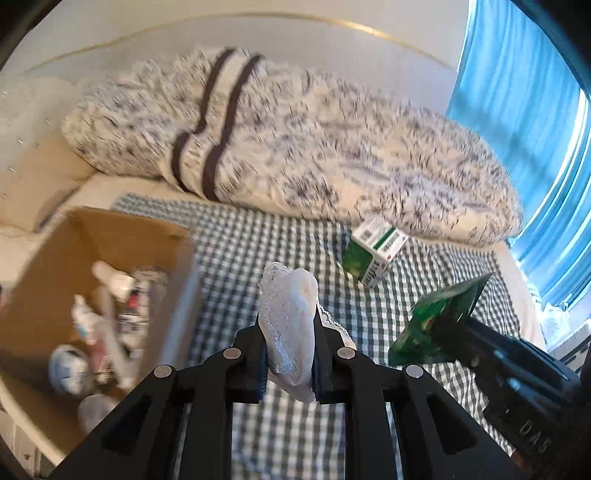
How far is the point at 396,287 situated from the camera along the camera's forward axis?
38.5 centimetres

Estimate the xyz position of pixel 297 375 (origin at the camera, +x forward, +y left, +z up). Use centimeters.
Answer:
(7.8, -0.4, -4.6)

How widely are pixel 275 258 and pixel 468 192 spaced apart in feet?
1.914

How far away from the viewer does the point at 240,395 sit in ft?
0.215

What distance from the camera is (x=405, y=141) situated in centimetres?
54.8

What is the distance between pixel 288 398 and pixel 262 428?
2.11 inches

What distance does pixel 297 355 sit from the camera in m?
0.080

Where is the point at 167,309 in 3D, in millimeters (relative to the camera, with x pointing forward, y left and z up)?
(180, 107, -50)

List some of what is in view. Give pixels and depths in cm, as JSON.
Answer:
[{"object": "floral quilt", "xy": [295, 147], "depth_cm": 53.1}, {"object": "green sachet", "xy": [424, 315], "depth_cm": 10.7}, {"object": "open cardboard box", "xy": [121, 236], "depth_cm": 24.7}]

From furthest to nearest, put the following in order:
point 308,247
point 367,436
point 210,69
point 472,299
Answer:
point 210,69 → point 308,247 → point 472,299 → point 367,436

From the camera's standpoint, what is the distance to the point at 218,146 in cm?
46.6

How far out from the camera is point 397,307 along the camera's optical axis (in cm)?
35.8

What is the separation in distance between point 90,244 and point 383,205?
56.3cm

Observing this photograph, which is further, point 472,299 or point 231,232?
point 231,232

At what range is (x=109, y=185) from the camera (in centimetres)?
50.7

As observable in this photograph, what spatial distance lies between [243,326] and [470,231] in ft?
1.901

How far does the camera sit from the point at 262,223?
1.496 ft

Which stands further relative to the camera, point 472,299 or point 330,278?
point 330,278
